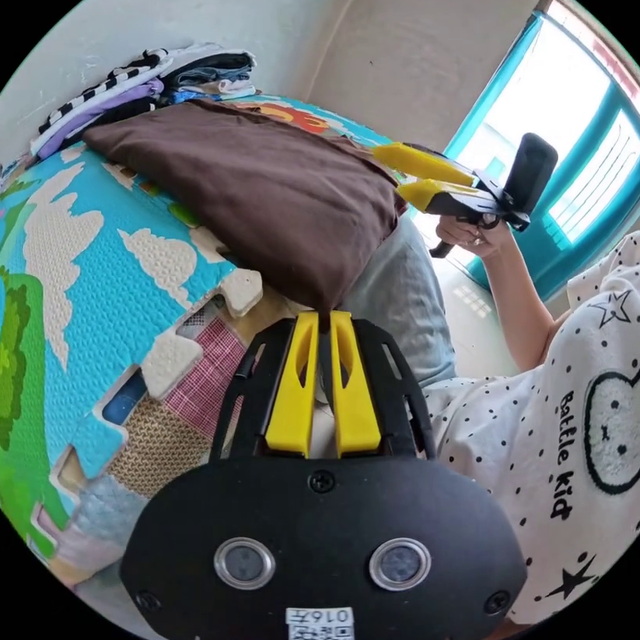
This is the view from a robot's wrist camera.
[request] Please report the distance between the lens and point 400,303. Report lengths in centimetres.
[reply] Somewhere near 47.1 cm.
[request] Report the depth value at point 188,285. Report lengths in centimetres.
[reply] It's about 17.4 cm away.
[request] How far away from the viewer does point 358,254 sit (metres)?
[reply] Roughly 0.273 m from the viewpoint.
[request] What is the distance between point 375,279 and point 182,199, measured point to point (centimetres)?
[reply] About 41.6 cm, straight-line.
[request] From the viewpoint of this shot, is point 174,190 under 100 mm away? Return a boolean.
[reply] false
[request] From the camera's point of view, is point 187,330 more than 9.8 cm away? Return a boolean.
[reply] true
